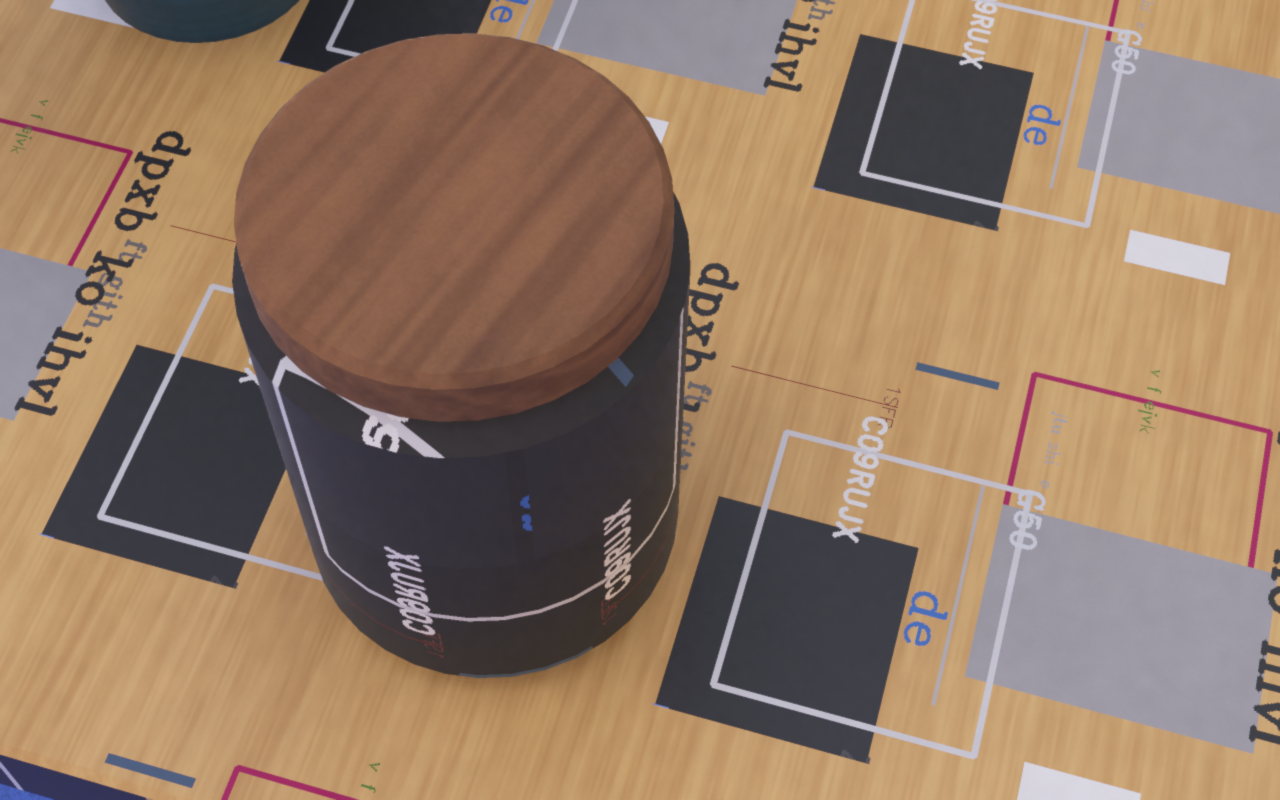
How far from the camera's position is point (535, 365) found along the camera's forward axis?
13.03 inches

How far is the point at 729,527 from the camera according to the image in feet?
1.503

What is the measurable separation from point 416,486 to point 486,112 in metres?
0.071

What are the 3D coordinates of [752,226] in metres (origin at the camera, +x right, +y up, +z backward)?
(0.029, 0.045, -0.503)

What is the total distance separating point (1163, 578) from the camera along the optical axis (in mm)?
452

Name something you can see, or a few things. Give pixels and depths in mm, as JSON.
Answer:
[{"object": "jar", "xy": [471, 345], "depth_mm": 332}]

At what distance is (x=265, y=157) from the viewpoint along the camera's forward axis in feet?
1.155

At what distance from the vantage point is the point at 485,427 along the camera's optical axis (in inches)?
13.48

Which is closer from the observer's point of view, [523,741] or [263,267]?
[263,267]

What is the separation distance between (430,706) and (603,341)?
0.133 metres

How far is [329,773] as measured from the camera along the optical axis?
0.427 metres

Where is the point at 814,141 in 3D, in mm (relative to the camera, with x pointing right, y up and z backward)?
(47, 70, -517)

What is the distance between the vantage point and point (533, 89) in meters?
0.361

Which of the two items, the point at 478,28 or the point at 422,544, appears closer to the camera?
the point at 422,544

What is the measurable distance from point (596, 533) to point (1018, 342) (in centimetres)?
14.9

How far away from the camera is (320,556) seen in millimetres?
421

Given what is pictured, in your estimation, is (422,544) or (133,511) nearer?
(422,544)

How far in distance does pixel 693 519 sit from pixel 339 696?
0.093 m
